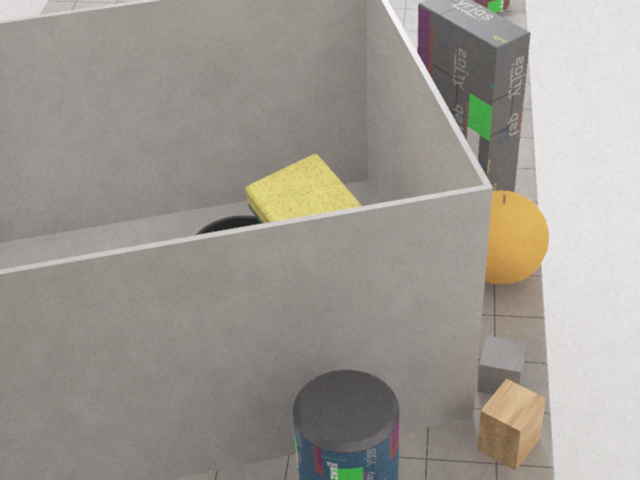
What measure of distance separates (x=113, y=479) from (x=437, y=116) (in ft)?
1.120

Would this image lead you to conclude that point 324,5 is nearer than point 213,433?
No

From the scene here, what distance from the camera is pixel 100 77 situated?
2.917ft

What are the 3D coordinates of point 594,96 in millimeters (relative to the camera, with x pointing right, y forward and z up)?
(663, 2600, 346)

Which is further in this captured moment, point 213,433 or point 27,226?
point 27,226

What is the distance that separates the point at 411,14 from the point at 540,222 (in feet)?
1.512

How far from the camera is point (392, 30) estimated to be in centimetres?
82.6

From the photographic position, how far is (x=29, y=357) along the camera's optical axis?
668mm

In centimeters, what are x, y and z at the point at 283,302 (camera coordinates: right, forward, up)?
(-2.3, 68.6, -4.0)

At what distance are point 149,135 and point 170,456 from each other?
304 millimetres

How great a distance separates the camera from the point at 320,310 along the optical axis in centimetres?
69.8

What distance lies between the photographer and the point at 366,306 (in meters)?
0.705

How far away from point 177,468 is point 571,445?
1194 mm

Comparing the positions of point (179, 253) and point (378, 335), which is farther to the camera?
point (378, 335)

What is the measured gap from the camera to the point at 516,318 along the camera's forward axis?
2.896 ft

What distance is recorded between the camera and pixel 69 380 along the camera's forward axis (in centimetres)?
68.8

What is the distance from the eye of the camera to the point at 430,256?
2.258 ft

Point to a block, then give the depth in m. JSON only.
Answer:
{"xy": [500, 363], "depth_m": 0.806}
